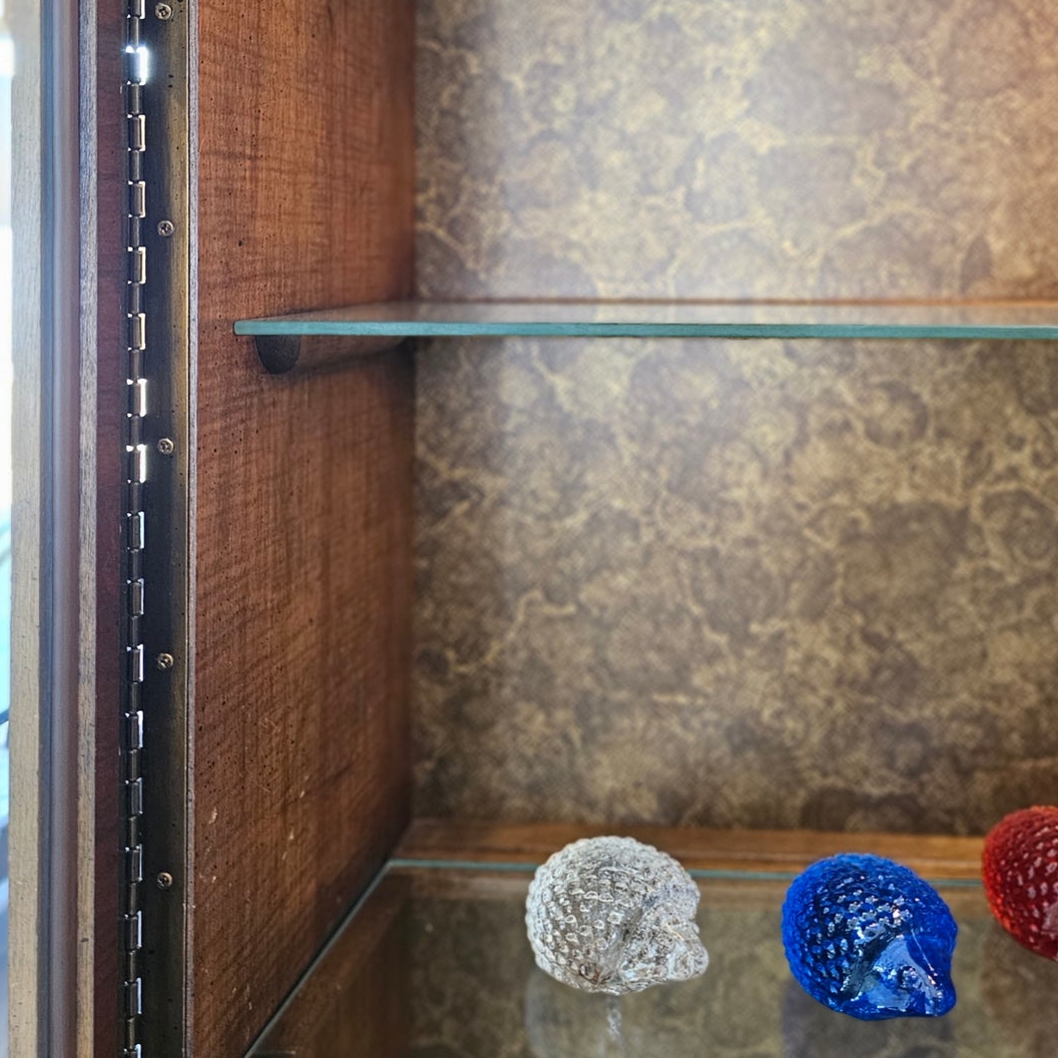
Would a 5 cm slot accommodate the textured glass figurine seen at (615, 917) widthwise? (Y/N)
N.
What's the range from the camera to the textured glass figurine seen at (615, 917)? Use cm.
86.7 cm.
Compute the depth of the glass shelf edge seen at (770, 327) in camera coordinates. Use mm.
823 mm.
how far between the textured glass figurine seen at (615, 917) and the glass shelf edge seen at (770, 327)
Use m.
0.256 m.
